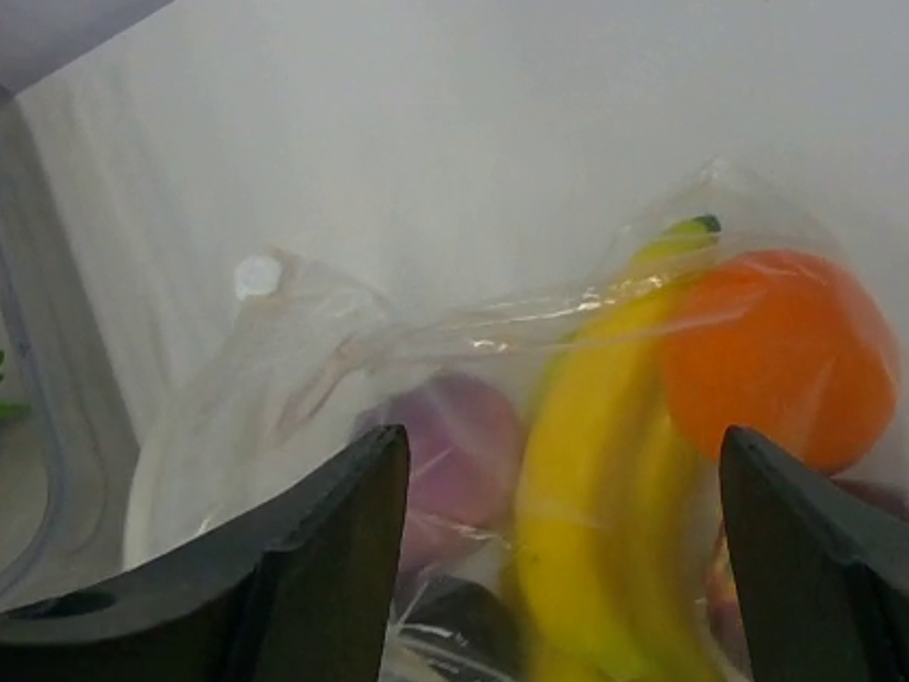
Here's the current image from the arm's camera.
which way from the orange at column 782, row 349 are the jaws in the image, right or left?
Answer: Left.
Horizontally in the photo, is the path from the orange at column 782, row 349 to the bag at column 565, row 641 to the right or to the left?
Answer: Left.
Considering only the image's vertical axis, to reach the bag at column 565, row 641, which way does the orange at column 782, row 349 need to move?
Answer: Down.
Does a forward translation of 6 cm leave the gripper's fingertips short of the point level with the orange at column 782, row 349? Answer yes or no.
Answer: Yes.
